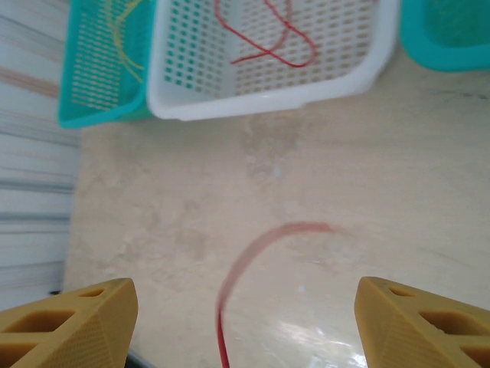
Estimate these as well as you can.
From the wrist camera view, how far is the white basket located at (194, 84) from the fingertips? Approximately 0.33 meters.
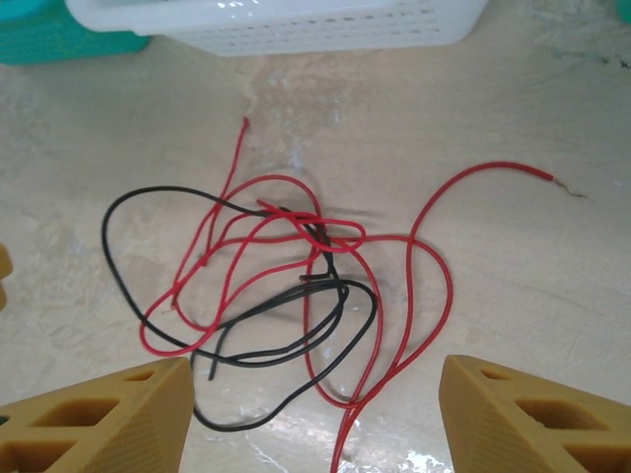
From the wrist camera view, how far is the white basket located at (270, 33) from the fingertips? Approximately 0.21 meters.
